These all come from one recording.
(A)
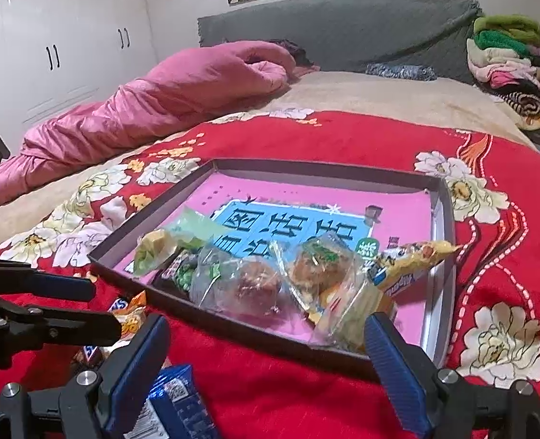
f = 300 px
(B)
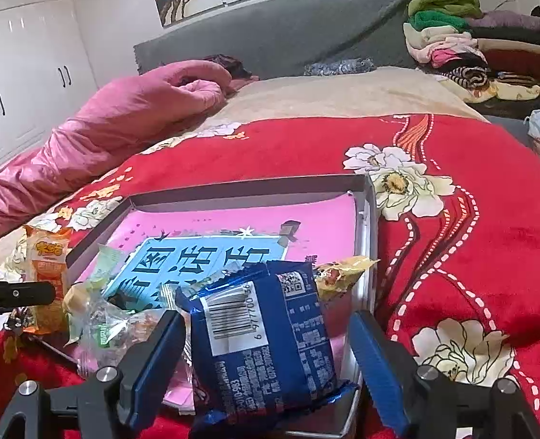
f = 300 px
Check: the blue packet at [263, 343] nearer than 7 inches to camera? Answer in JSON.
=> {"result": true}
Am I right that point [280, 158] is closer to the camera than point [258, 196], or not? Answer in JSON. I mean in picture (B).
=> {"result": false}
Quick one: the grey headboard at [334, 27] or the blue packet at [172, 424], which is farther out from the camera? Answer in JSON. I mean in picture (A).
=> {"result": "grey headboard"}
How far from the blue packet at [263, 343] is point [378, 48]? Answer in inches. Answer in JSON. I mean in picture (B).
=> {"result_in": 78.5}
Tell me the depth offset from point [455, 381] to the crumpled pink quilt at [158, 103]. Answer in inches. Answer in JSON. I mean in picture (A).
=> {"result_in": 26.9}
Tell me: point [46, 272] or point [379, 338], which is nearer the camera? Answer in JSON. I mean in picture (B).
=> {"result": "point [379, 338]"}
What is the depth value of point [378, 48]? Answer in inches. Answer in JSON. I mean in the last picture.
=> {"result_in": 61.9}
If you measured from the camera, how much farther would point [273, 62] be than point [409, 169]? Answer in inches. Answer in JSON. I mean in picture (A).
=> {"result_in": 35.0}
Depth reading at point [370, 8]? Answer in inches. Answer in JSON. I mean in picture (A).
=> {"result_in": 60.6}
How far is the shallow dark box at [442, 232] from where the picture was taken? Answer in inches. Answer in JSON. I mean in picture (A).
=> {"result_in": 9.0}
